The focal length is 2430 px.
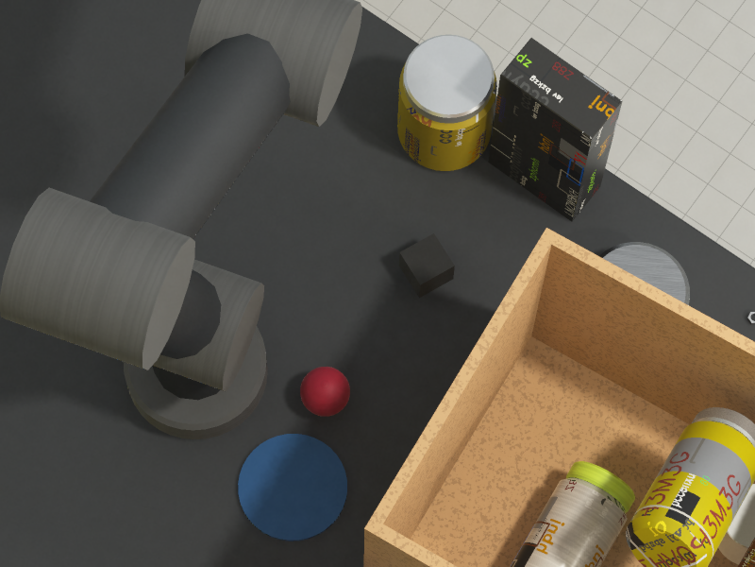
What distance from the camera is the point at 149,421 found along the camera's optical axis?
6.362 ft

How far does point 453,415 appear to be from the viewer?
1.751 metres

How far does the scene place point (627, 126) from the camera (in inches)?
118.41

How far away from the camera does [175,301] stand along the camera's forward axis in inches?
59.41

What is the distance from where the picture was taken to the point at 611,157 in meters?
2.994

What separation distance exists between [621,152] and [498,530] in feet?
3.785

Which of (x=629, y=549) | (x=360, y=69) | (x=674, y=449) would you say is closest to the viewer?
(x=674, y=449)

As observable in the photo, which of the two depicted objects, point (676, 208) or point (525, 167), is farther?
point (676, 208)

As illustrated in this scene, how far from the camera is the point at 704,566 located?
1740 millimetres

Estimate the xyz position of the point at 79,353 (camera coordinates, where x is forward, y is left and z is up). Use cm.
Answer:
(196.6, 24.1, -5.7)

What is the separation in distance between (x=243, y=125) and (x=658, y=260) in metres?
0.520

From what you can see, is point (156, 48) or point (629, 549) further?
point (156, 48)

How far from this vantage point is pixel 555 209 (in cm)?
200.7

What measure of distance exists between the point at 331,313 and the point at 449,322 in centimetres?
9.6

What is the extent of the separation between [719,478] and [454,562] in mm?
252

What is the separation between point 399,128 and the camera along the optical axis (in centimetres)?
200.4

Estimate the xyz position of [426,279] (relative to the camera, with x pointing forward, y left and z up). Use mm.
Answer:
(1955, -39, 3)
